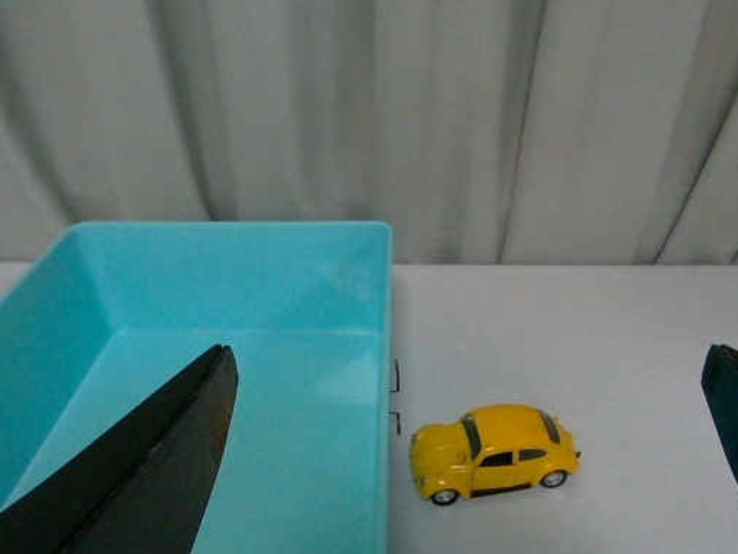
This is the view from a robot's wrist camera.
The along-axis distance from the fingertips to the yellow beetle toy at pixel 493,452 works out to 153 mm.
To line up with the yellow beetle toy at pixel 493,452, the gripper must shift right.
